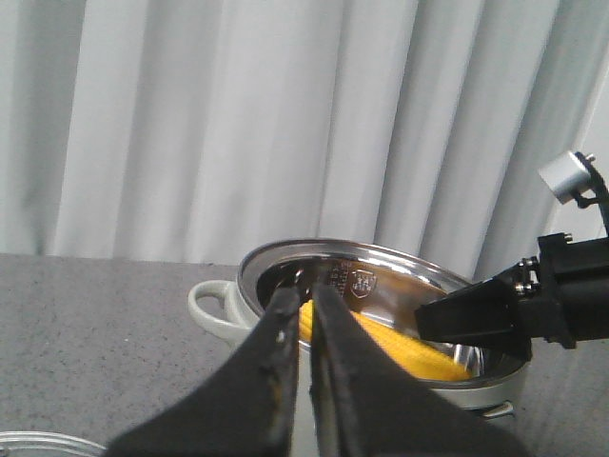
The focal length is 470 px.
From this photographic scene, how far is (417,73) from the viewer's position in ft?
2.39

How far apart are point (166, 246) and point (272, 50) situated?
323mm

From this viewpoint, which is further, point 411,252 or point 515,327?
point 411,252

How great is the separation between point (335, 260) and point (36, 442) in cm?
29.7

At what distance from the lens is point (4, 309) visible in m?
0.52

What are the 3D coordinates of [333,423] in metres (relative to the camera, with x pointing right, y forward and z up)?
(0.004, 0.070, -0.032)

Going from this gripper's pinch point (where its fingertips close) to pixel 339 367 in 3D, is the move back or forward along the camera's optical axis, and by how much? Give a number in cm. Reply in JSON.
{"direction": "back", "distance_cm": 4.2}

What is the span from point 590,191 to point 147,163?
537 millimetres

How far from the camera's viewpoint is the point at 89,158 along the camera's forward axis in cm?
62.8

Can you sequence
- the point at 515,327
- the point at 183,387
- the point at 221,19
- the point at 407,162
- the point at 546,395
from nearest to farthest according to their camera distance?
the point at 515,327 → the point at 183,387 → the point at 546,395 → the point at 221,19 → the point at 407,162

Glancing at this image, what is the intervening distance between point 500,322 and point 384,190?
0.47m

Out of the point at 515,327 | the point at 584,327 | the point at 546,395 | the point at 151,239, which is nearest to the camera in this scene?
the point at 584,327

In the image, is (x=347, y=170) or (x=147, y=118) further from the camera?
(x=347, y=170)

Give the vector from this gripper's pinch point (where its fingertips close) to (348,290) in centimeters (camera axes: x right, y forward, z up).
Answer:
(4.6, 37.7, -5.2)

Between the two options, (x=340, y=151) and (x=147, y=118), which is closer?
(x=147, y=118)

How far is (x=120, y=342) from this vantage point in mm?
500

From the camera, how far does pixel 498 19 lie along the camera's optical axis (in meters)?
0.73

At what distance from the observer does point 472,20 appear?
70.6cm

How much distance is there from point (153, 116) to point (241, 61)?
14.1 cm

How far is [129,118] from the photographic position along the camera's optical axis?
0.62 metres

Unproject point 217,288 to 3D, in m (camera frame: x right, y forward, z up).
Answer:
(-0.072, 0.387, -0.065)

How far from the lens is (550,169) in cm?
31.9

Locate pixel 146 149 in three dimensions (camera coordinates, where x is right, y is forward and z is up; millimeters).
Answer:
(-219, 649, 84)

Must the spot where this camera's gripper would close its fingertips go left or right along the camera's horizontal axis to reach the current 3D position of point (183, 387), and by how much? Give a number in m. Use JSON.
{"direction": "left", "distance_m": 0.116}

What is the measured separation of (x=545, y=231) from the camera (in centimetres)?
86.1

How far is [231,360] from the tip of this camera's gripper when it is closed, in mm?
41

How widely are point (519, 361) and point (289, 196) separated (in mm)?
424
